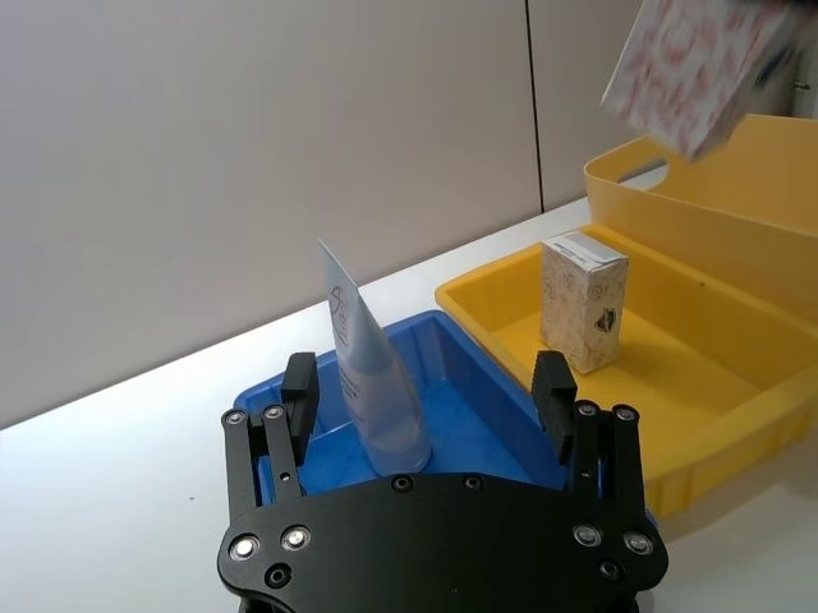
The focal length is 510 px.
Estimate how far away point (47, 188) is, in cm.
39.5
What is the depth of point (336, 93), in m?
0.46
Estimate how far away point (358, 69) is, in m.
0.46
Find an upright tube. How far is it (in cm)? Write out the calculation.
Position in the image: (368, 368)
Opposite edges: (339, 369), (391, 347)
Apparent span = √((391 - 339)² + (369 - 347)²) = 56 px
Actual span ≈ 3.2 cm
Distance from the camera = focal length · actual span / apparent span = 510 · 3.2 / 56 = 29.1 cm
